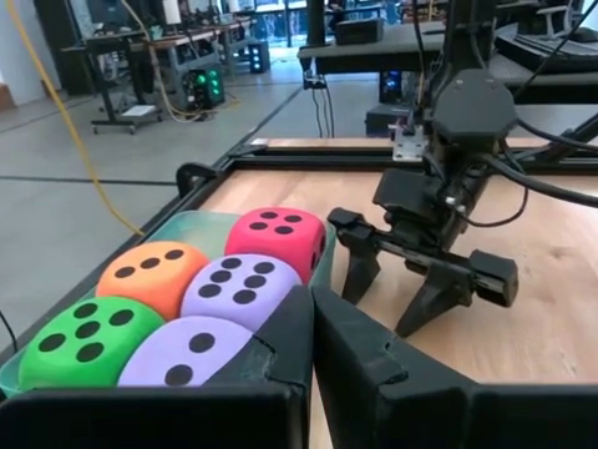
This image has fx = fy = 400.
<question>Which is farther away in this picture, pixel 49,271 or pixel 201,25?</question>
<answer>Pixel 201,25</answer>
<question>Find the distance between pixel 31,241 and pixel 297,89. Measure in metres.</question>
<answer>3.37 m</answer>
<question>Which is further into the scene, pixel 31,241 or pixel 297,89?</question>
<answer>Pixel 297,89</answer>
<question>I want to know how far pixel 49,271 is from pixel 147,301. Measure in metres.</question>
<answer>2.01 m</answer>
<question>how far is pixel 300,363 from pixel 201,25 in real life
Measure in metres.</question>
<answer>5.22 m</answer>
